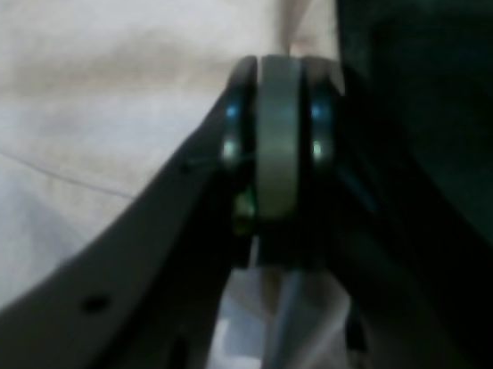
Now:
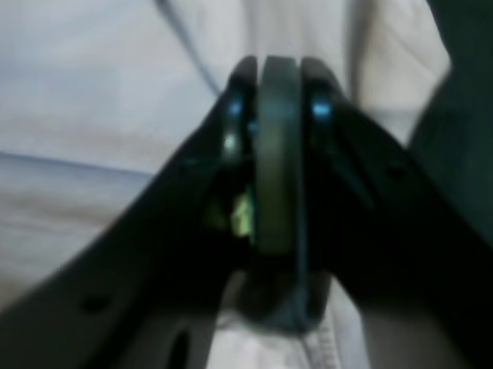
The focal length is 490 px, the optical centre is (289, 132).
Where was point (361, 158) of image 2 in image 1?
on the gripper
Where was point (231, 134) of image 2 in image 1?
on the gripper
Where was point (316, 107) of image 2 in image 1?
on the gripper
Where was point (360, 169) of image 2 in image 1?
on the gripper
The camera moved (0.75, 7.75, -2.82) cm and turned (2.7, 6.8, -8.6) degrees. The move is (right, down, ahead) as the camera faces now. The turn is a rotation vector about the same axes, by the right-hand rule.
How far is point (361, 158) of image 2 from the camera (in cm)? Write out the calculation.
Match in image 1: it moves with the camera, so can't triangulate
Estimated depth: about 8.4 cm
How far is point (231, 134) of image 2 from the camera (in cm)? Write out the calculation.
Match in image 1: it moves with the camera, so can't triangulate
Estimated depth: about 9.0 cm
